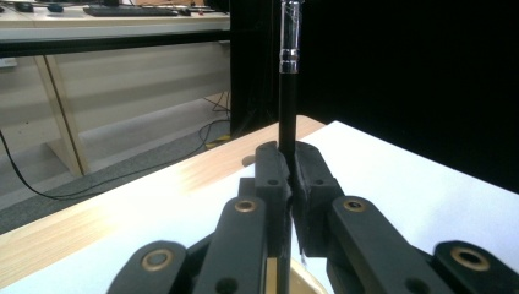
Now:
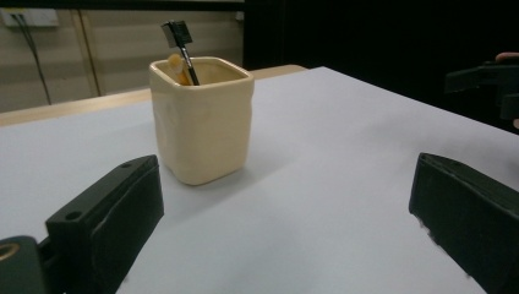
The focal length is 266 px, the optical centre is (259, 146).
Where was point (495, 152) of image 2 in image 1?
out of view
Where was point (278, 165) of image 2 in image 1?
out of view
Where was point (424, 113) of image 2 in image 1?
[473, 194]
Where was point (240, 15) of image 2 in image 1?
[224, 41]
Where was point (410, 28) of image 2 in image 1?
[414, 61]
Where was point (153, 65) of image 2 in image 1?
out of view
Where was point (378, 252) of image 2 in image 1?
out of view
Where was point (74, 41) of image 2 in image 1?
[36, 80]
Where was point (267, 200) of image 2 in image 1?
out of view
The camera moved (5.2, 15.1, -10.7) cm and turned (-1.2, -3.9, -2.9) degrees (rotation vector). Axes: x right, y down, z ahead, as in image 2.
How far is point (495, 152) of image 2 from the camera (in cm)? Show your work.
Match in image 1: out of view, so can't triangulate
Depth ≈ 40.6 cm
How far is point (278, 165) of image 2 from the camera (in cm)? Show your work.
Match in image 1: out of view, so can't triangulate
Depth ≈ 32.3 cm
